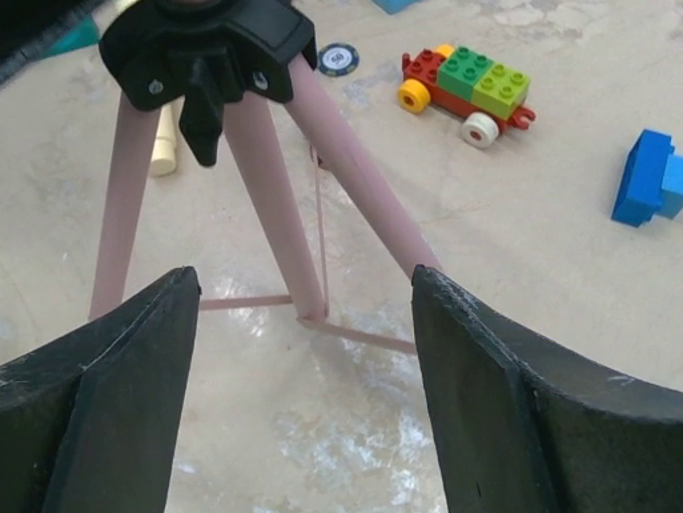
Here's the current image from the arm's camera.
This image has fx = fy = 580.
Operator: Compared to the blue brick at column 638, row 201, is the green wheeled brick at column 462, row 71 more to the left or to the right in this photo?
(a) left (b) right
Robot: a
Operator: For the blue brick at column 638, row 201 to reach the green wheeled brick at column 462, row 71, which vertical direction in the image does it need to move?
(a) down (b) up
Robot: b
